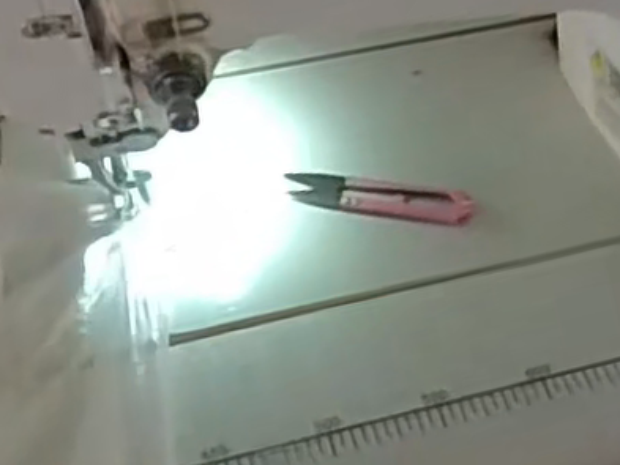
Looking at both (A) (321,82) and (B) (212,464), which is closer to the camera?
(B) (212,464)

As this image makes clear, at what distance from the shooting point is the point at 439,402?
45.6cm

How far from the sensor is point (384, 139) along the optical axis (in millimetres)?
597

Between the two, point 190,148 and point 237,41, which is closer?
point 237,41

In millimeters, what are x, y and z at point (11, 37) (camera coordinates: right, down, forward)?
(-116, -77, 398)

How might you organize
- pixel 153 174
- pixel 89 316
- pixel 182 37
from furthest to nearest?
pixel 153 174
pixel 89 316
pixel 182 37

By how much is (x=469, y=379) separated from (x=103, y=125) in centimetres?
20.2

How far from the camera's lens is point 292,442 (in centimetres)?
44.7

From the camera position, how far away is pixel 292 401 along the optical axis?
457 millimetres

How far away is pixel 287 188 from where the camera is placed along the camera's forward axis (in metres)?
0.543

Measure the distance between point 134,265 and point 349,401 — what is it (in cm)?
13.5

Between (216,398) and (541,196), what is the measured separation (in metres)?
0.227

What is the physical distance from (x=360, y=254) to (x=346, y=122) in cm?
11.3

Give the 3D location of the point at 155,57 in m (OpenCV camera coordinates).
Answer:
(-0.063, -0.072, 0.412)

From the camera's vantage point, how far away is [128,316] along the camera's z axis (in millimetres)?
473

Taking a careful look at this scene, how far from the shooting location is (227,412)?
0.455m

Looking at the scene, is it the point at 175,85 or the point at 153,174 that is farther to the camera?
the point at 153,174

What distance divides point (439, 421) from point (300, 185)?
0.157m

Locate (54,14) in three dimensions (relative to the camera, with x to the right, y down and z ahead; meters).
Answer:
(-0.097, -0.084, 0.390)

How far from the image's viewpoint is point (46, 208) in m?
0.522

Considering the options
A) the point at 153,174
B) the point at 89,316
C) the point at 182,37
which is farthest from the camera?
the point at 153,174

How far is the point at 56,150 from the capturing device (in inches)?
21.11

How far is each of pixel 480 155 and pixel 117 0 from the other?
10.52 inches
